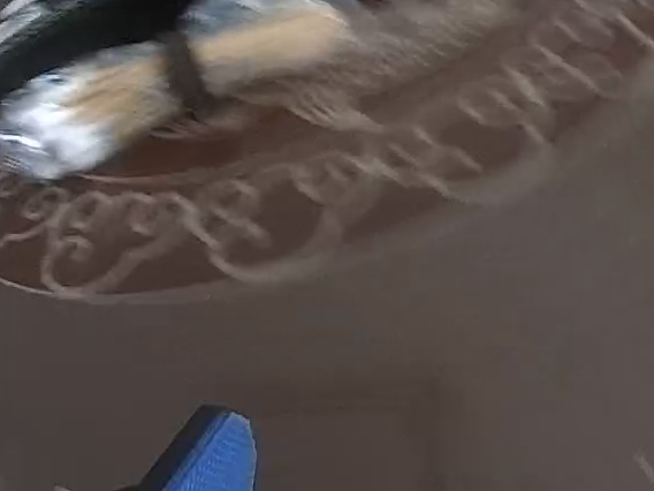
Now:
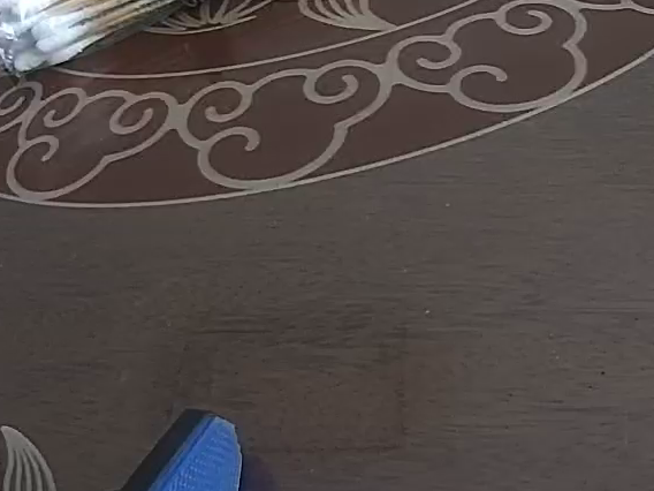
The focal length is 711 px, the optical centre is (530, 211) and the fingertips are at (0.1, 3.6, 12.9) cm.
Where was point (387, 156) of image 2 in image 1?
[380, 239]
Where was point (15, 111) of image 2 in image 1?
[44, 214]
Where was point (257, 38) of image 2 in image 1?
[253, 138]
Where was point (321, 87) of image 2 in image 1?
[314, 181]
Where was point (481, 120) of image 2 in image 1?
[460, 207]
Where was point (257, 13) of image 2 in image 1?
[251, 114]
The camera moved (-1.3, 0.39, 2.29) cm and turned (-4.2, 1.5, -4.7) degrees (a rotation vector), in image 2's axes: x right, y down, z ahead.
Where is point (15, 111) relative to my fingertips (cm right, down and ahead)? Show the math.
Same point in image 1: (44, 214)
Lens distortion: too large to triangulate
Depth: about 17.9 cm
Right of the camera: about -16.2 cm
Down from the camera: about -3.2 cm
Offset = (right, down, depth) - fingertips = (-16.2, -3.2, 17.9) - (0.1, 3.6, 12.9) = (-16.3, -6.8, 5.0) cm
Between the fingers? no
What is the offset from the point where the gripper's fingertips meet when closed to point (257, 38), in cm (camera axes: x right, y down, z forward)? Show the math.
Same point in image 1: (253, 138)
Lens distortion: too large to triangulate
Depth: about 19.5 cm
Right of the camera: about -8.1 cm
Down from the camera: about -5.1 cm
Offset = (right, down, depth) - fingertips = (-8.1, -5.1, 19.5) - (0.1, 3.6, 12.9) = (-8.2, -8.7, 6.6) cm
Between the fingers? no
